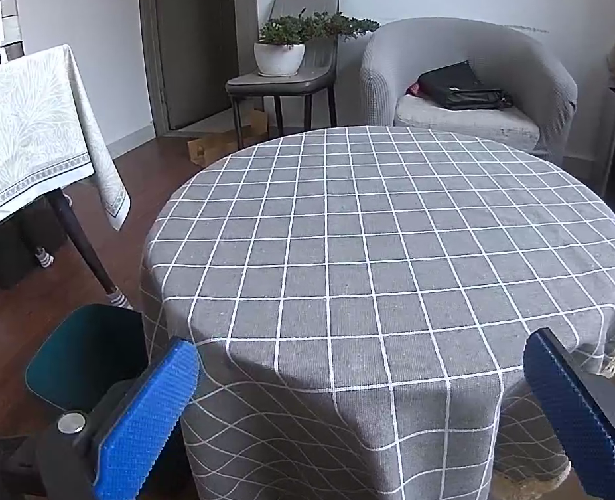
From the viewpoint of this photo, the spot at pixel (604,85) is 1.33 m away.
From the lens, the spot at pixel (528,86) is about 1.18 m away.
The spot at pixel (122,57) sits 2.10 m from the camera.
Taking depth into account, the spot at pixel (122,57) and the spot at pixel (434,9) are 1.81 m apart.
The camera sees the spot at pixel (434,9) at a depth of 1.49 m.
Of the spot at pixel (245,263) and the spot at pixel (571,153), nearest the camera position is the spot at pixel (245,263).
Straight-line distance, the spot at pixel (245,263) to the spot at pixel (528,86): 1.30 m.
